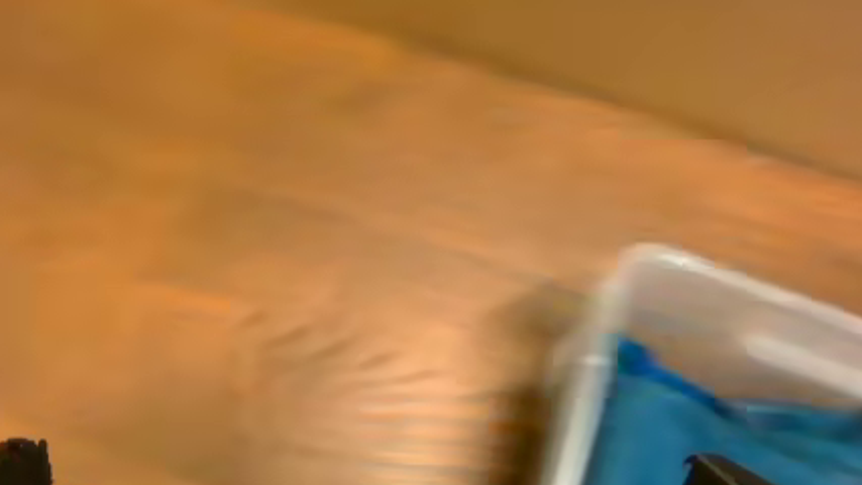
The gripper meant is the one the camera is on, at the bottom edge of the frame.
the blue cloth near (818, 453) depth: 35cm
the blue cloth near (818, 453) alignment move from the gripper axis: 25cm right, 18cm down
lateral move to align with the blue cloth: 25cm right
